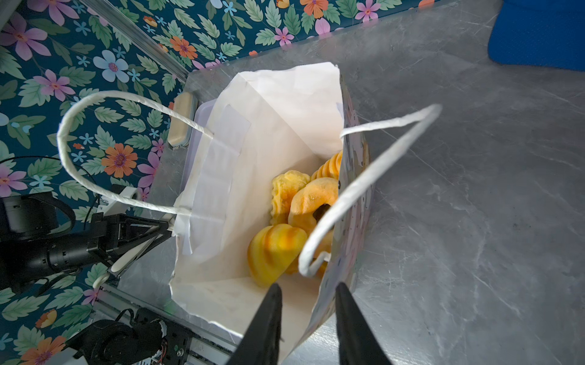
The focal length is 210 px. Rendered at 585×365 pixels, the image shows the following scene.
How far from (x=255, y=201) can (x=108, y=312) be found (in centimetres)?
66.5

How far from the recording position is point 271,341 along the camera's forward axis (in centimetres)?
6.6

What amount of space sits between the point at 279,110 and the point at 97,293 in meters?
0.812

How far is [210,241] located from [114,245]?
0.251 meters

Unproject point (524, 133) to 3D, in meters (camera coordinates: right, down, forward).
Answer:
(0.343, -0.062, 0.321)

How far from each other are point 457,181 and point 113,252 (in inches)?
22.62

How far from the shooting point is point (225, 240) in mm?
229

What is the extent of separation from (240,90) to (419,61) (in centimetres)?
39.5

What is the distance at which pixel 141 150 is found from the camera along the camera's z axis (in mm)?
723

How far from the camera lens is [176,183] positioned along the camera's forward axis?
2.059 ft

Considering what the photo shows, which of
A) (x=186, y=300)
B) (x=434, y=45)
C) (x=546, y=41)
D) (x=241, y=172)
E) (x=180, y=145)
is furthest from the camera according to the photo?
(x=180, y=145)

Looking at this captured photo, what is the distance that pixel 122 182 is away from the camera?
67.9cm

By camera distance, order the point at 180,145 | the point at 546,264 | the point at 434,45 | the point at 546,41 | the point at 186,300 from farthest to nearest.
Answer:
1. the point at 180,145
2. the point at 434,45
3. the point at 546,41
4. the point at 546,264
5. the point at 186,300

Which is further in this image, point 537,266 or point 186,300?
point 537,266

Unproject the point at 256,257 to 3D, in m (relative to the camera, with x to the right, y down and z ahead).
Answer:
(-0.053, 0.083, 0.222)

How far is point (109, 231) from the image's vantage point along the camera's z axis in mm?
342

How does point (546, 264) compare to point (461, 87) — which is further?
point (461, 87)

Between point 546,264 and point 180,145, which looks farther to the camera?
point 180,145

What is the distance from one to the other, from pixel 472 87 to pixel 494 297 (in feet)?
1.061

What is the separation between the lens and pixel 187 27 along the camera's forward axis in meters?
0.640

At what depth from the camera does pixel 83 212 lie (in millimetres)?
602

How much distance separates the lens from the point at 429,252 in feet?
1.067

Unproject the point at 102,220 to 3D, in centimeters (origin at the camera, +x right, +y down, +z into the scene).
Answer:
(-34.0, 7.0, 34.3)
